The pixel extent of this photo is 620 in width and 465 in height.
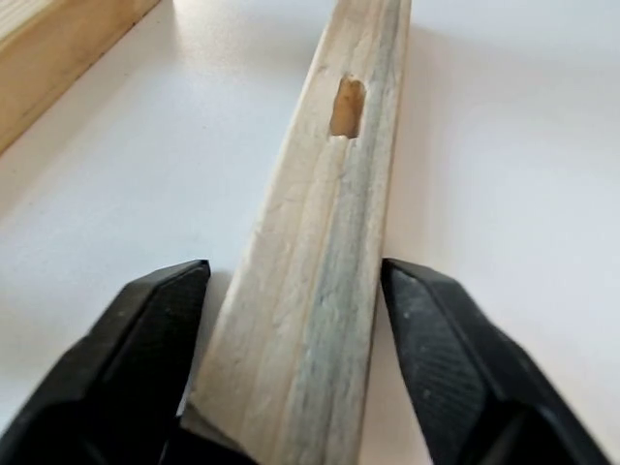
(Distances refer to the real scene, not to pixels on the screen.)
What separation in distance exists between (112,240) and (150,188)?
2.5 cm

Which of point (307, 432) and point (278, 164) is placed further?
point (278, 164)

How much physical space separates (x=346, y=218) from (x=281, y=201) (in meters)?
0.021

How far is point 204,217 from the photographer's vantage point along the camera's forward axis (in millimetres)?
111

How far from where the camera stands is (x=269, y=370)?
0.070m

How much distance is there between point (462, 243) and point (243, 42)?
0.155 m

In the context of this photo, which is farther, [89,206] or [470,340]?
[89,206]

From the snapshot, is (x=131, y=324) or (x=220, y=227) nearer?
(x=131, y=324)

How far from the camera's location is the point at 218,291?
0.100 m

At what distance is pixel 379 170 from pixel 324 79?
0.046 meters

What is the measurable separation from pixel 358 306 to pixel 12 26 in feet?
0.559

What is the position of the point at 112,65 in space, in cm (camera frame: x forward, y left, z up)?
(14.9, 9.9, 9.4)

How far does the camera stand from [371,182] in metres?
0.095

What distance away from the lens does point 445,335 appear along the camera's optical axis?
0.061 m

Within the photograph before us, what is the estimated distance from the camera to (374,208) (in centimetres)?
9.2

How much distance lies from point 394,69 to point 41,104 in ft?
0.507

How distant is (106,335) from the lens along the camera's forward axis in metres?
0.059

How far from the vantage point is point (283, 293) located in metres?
0.079

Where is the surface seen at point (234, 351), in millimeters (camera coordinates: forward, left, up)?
(71, 17, -24)

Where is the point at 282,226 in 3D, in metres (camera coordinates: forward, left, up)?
(0.088, 0.007, 0.007)

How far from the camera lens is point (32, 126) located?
0.416ft
